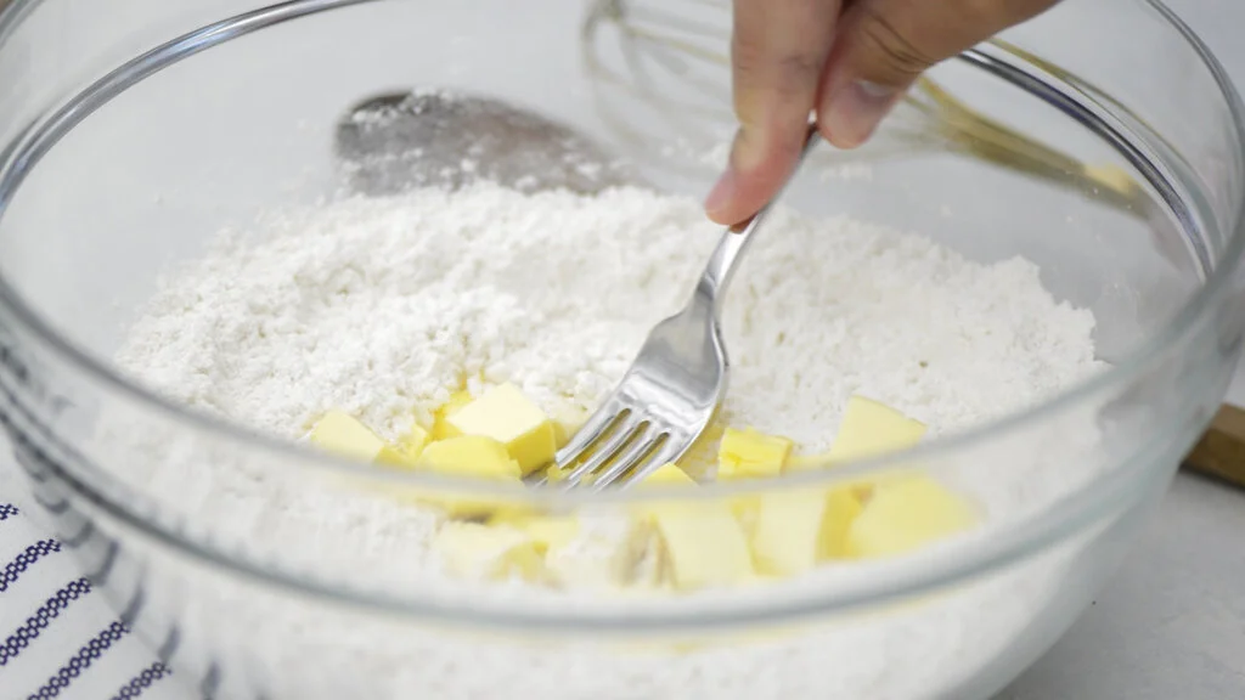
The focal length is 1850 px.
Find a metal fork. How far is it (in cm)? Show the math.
Position in the image: (665, 380)
Opposite edges: (598, 487), (817, 134)
Span in the image = √((817 - 598)² + (487 - 134)²) = 415 px
True span ≈ 10.5 cm
Depth = focal length × true span / span in the image = 1850 × 10.5 / 415 = 46.8 cm
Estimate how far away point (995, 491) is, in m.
0.347
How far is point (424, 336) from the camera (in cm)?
47.5
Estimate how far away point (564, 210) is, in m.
0.518
